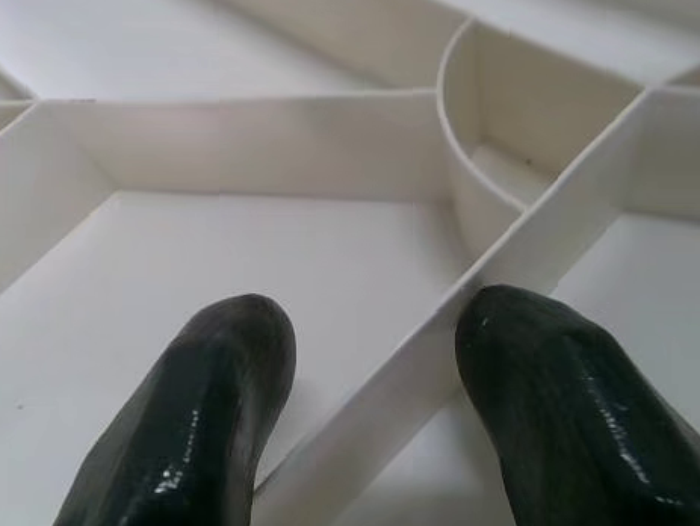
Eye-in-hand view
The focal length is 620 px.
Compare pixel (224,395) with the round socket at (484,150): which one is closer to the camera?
pixel (224,395)
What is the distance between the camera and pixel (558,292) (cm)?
approximately 11.4 cm
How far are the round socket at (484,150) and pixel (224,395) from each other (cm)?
approximately 9.1 cm
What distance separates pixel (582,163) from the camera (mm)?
approximately 101 mm
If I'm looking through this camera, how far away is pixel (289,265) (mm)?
approximately 139 mm
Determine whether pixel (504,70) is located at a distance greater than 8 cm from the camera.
yes
